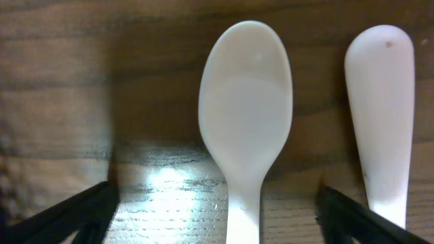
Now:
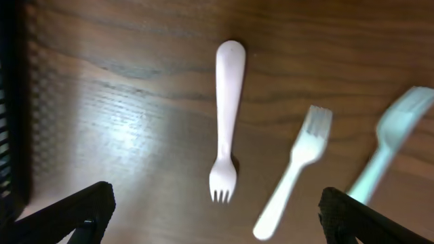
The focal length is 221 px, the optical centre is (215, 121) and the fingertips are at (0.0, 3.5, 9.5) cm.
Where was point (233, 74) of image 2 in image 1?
[399, 90]
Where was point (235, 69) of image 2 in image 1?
[403, 77]
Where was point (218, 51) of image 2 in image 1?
[349, 54]
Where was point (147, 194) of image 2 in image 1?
out of view
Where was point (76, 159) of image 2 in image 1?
out of view
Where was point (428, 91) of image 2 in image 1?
out of view
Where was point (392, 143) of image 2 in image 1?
out of view
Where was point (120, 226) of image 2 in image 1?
out of view
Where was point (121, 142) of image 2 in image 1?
out of view
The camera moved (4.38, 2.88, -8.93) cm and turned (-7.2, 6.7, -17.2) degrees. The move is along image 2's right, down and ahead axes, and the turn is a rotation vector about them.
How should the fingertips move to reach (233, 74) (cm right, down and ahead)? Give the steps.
Match in image 1: (399, 90)
Lens distortion: small
Without the rotation = (399, 90) rotated by (7.2, -6.7, 17.2) degrees = (365, 114)
Shift in x = 365 − 233 = 132 px
Pixels from centre = 365 − 215 = 150 px
Depth = (focal length × move right − pixels from centre × move ahead) / shift = (221 × 4.38 − 150 × (-8.93)) / 132 = (967.98 − (-1339.5)) / 132 = 2307.48 / 132 = 17.5 cm
Right of the camera = (x − centre x) × depth / focal length = (233 − 215) × 17.5 / 221 = 1.4 cm
Down from the camera = (y − centre y) × depth / focal length = (74 − 121) × 17.5 / 221 = -3.7 cm
Offset = (right, down, depth) − fingertips = (1.4, -3.7, 17.5) − (0.0, 3.5, 9.5) = (1.4, -7.2, 8.0) cm
Between the fingers? no
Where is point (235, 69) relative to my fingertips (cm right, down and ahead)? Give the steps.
Match in image 1: (403, 77)
Lens distortion: small
Without the rotation = (403, 77) rotated by (7.2, -6.7, 17.2) degrees = (373, 104)
Shift in x = 373 − 235 = 138 px
Pixels from centre = 373 − 215 = 158 px
Depth = (focal length × move right − pixels from centre × move ahead) / shift = (221 × 4.38 − 158 × (-8.93)) / 138 = (967.98 − (-1410.94)) / 138 = 2378.92 / 138 = 17.2 cm
Right of the camera = (x − centre x) × depth / focal length = (235 − 215) × 17.2 / 221 = 1.6 cm
Down from the camera = (y − centre y) × depth / focal length = (69 − 121) × 17.2 / 221 = -4.0 cm
Offset = (right, down, depth) − fingertips = (1.6, -4.0, 17.2) − (0.0, 3.5, 9.5) = (1.6, -7.5, 7.7) cm
Between the fingers? no
